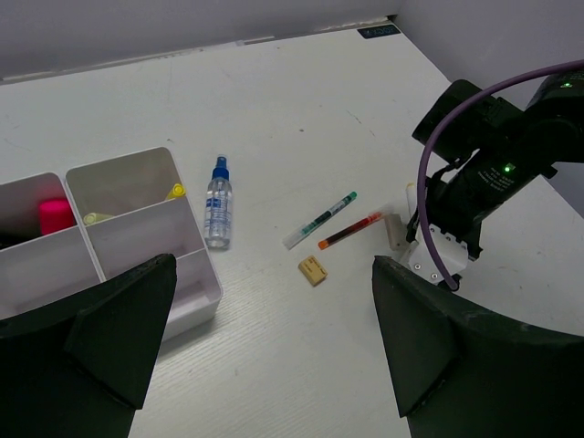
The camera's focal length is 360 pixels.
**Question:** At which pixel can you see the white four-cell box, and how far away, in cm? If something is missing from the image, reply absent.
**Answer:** (146,233), 36.9 cm

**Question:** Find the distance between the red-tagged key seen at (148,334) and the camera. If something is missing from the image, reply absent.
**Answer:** absent

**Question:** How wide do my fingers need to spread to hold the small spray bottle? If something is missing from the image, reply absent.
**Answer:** That'd be about 3.4 cm.

